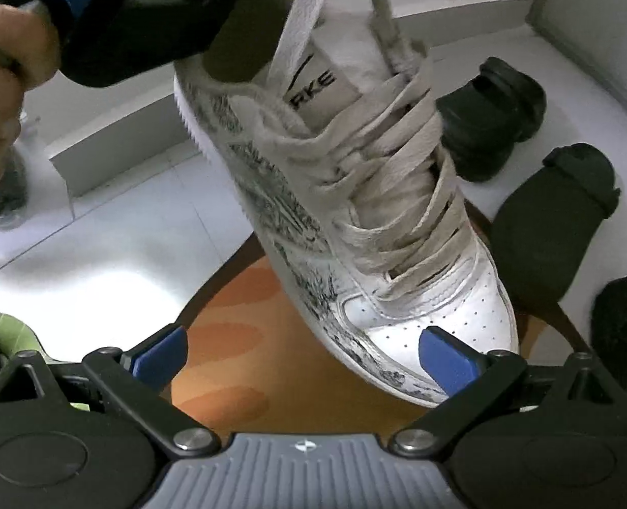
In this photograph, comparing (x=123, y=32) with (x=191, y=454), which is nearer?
(x=191, y=454)

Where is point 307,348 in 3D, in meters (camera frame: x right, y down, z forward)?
(-0.005, 0.083, 0.327)

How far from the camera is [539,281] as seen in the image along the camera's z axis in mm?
306

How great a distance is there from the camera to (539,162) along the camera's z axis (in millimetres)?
434

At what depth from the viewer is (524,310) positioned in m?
0.342

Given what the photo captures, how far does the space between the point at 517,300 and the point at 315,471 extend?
35.0cm

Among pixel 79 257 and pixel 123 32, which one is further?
pixel 79 257

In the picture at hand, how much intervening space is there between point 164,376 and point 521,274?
12.56 inches

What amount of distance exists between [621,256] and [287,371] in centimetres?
43.4

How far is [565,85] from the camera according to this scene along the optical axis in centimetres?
52.3

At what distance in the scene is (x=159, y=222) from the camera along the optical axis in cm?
38.5

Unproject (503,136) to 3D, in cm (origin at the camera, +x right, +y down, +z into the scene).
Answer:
(21.7, -13.2, 37.8)

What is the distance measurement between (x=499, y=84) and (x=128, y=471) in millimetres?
465

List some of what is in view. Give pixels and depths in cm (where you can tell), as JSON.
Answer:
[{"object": "orange mat", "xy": [250, 353], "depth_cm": 32.3}, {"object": "slipper", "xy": [555, 211], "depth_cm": 31.7}, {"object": "chunky shoe", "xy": [489, 115], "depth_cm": 36.9}, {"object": "white sneaker", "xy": [362, 211]}]

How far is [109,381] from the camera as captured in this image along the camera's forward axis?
7.2 centimetres

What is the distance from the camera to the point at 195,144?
437 millimetres

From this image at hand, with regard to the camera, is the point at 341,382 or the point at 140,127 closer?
the point at 341,382

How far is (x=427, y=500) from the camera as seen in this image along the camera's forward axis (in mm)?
43
